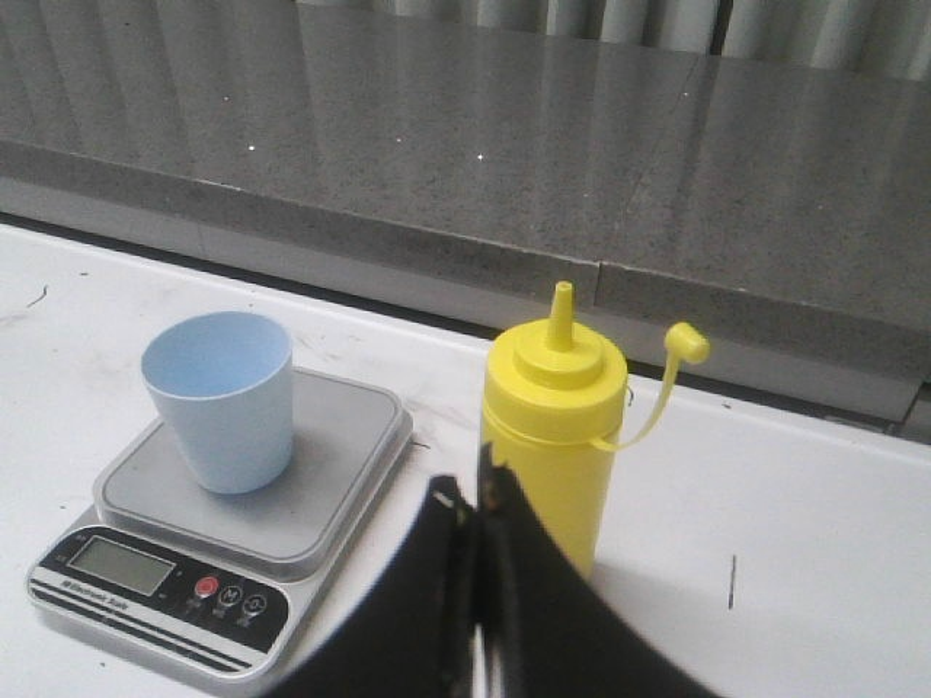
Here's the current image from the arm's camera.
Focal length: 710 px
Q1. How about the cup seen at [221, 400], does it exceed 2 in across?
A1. Yes

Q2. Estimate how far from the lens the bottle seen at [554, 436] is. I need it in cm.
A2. 29.8

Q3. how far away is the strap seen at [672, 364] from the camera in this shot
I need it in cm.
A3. 24.1

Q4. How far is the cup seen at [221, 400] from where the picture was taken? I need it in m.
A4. 0.343

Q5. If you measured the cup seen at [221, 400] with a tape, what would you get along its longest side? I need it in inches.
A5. 3.9

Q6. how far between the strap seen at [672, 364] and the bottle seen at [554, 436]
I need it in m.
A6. 0.073

